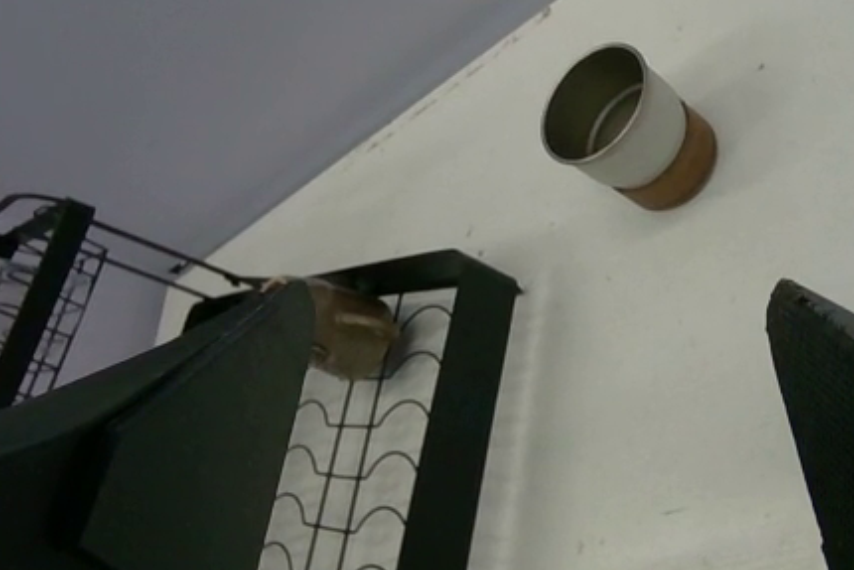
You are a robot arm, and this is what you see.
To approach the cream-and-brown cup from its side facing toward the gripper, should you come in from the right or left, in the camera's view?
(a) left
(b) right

(a)

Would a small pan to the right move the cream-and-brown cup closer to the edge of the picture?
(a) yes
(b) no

(b)

